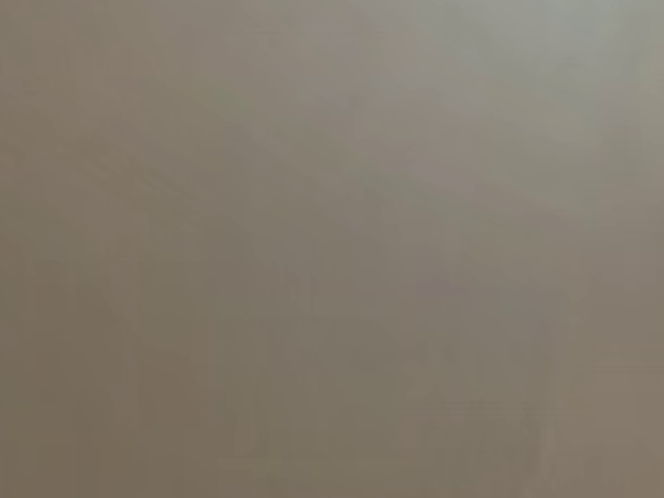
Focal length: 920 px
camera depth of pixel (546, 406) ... 0.642 meters.
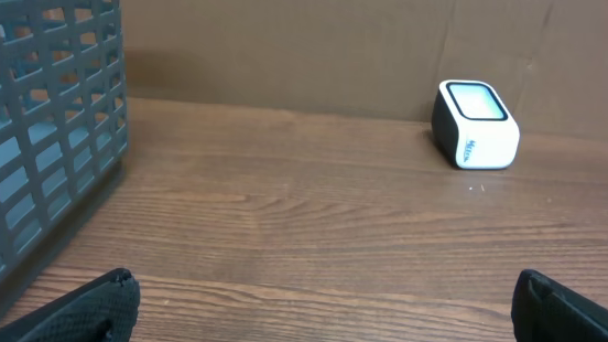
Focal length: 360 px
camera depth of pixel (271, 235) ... 0.352 meters.
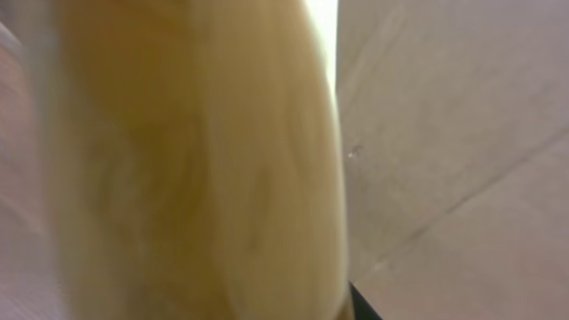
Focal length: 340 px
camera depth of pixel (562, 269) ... 0.285 meters.
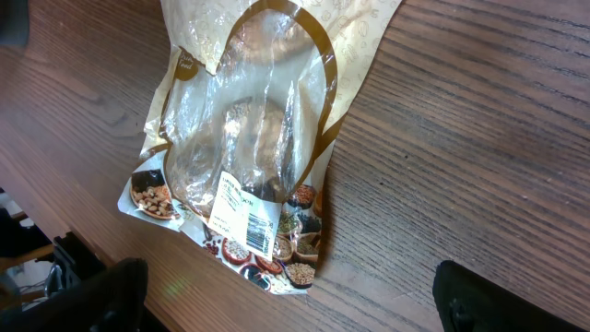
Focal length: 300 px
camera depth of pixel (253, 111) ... 0.157 meters.
